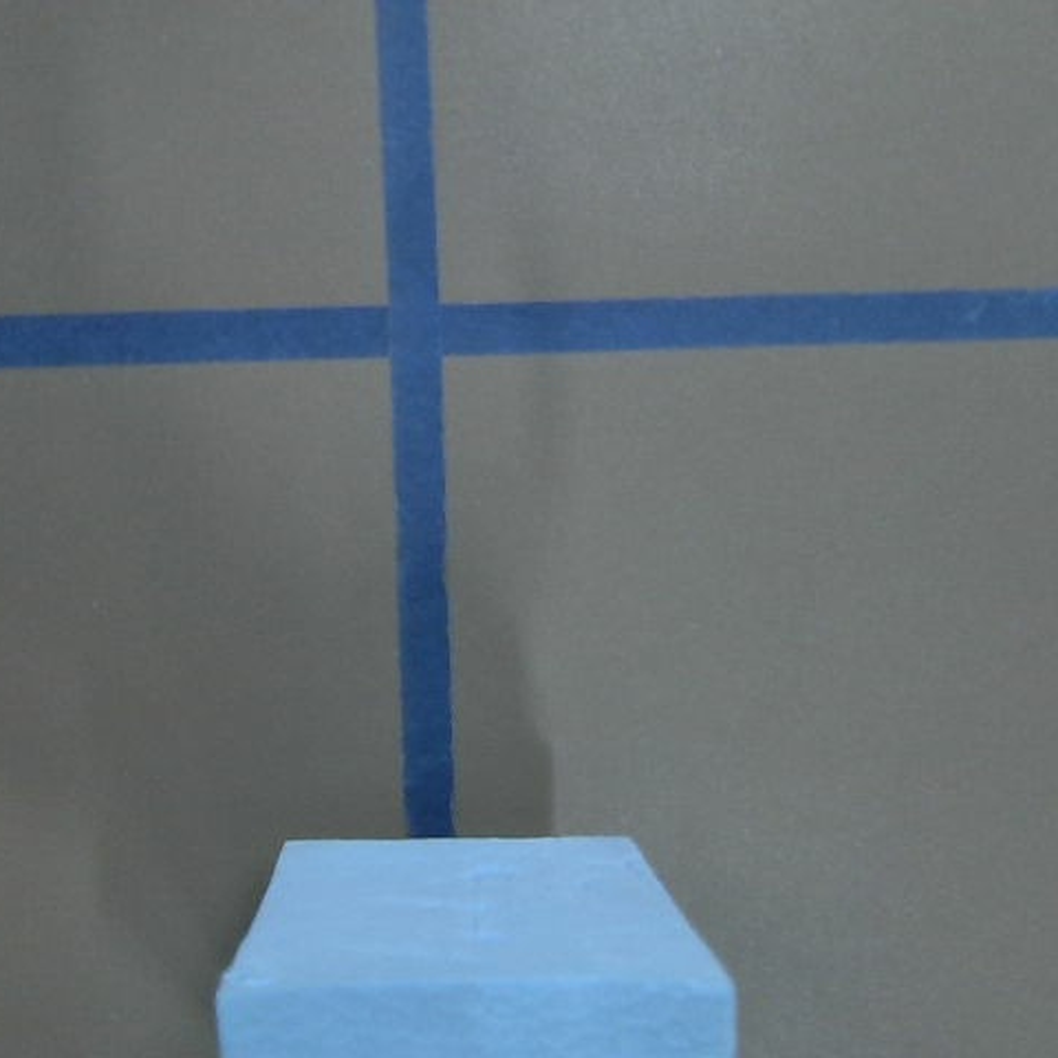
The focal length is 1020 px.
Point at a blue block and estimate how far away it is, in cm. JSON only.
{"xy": [547, 946], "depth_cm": 12.3}
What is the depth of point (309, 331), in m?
0.195
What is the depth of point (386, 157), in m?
0.193
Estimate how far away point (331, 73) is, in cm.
19.3
